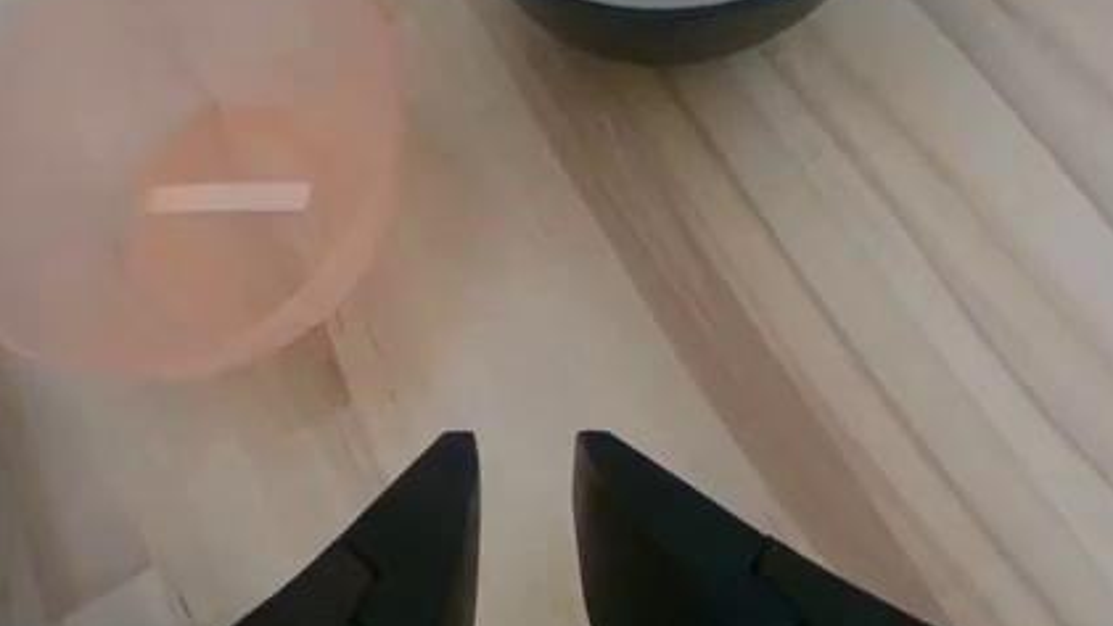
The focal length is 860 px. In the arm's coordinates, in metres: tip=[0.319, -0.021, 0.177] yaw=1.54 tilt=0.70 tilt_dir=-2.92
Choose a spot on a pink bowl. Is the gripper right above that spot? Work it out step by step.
Pink bowl: at (159, 141)
Going straight down, the gripper lands at: (609, 545)
Offset right in the image ≈ -0.181 m
Offset up in the image ≈ 0.169 m
Image right, in the arm's axes = (cos(yaw), sin(yaw)) = (cos(1.54), sin(1.54)) = (0.031, 1.000)
Image up, in the arm's axes = (-sin(yaw), cos(yaw)) = (-1.000, 0.031)
Move = offset right · image right + offset up · image up = -0.181 · (0.031, 1.000) + 0.169 · (-1.000, 0.031) = (-0.175, -0.176) m
Target = tip + move = (0.319, -0.021) + (-0.175, -0.176) = (0.144, -0.197) m
Length of the move = √((-0.175)² + (-0.176)²) = 0.248 m
Lined up (within 0.02 m)? 0.248 ≥ 0.02, so no
